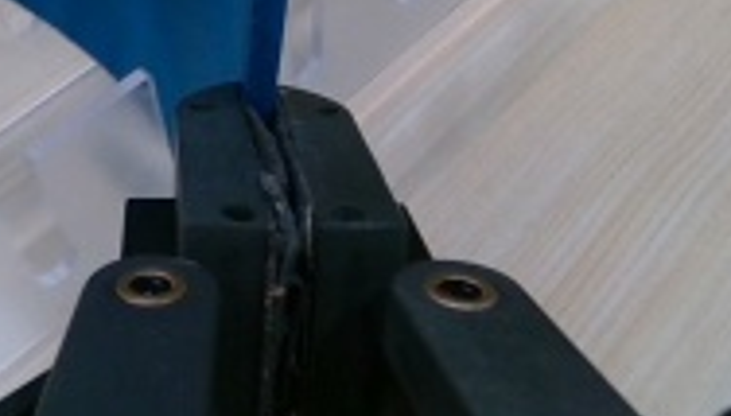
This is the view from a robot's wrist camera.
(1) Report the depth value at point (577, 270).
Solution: Its depth is about 22.1cm.
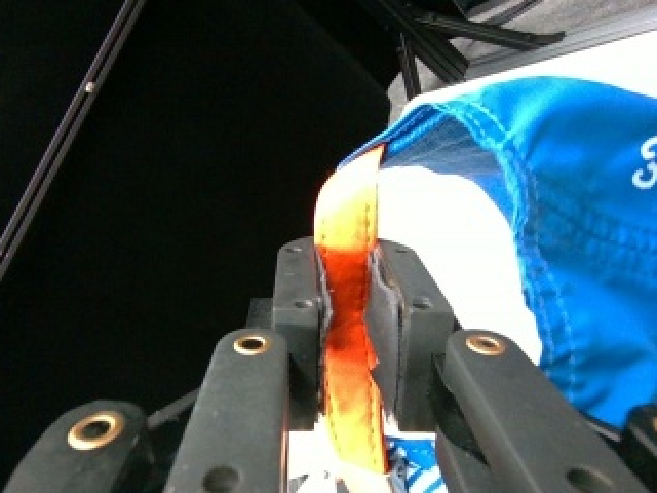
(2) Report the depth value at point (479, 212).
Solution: Its depth is about 50.4cm.
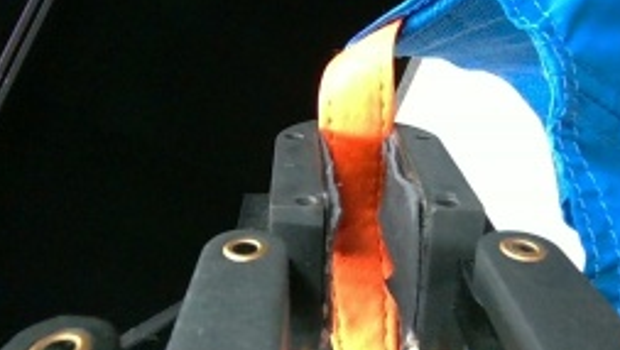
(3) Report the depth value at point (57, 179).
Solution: Its depth is about 113.7cm.
